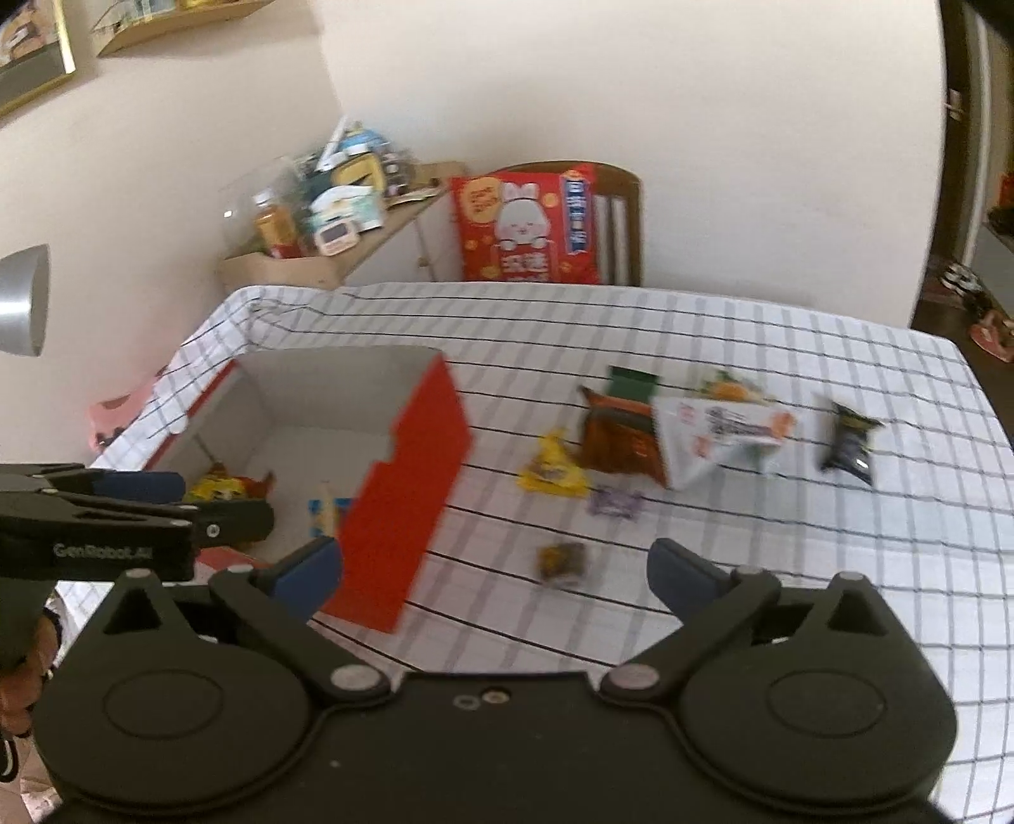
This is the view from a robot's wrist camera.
What does the small brown sweet located at (561, 561) measure across (cm)?
Answer:
about 3.8 cm
What is the direct line distance between the red cardboard box located at (412, 494) and the white packet located at (717, 430) (cm)?
Answer:
about 23.7 cm
What's the distance to the yellow packet located at (551, 471) from the camera position (cm)?
Answer:
about 37.7 cm
